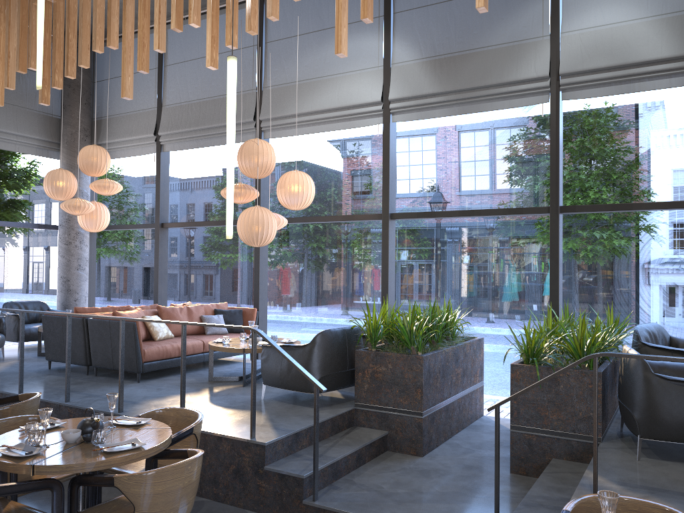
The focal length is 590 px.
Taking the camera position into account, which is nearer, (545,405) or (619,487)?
(619,487)

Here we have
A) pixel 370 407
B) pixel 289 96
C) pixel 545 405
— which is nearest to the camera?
pixel 545 405

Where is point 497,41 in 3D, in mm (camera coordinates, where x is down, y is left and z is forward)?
(-2509, -1809, 6900)

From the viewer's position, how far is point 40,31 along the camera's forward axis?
14.2ft

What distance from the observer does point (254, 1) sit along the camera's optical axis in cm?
522

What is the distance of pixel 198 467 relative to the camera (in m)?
3.46

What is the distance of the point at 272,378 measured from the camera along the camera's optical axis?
574cm

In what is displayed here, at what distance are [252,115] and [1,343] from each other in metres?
4.76

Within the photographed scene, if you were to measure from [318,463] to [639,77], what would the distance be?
5014 millimetres

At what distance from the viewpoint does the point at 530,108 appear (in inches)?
271

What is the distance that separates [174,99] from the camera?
9.54 metres

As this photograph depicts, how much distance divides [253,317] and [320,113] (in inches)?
119

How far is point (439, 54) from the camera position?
23.8 ft

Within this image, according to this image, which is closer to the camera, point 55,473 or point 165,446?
point 55,473

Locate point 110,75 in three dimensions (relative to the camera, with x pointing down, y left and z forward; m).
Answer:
(-3.16, 4.05, 10.37)

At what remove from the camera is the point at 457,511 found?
13.5 ft

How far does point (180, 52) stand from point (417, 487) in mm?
7756

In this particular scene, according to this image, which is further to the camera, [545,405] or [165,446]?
[545,405]

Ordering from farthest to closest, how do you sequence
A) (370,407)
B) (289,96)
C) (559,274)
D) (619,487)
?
1. (289,96)
2. (559,274)
3. (370,407)
4. (619,487)

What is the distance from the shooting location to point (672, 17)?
5995mm

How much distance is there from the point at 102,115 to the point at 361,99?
206 inches

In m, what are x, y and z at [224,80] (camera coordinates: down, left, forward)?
(-2.68, 1.79, 9.02)

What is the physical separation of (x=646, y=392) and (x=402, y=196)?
4.17 metres
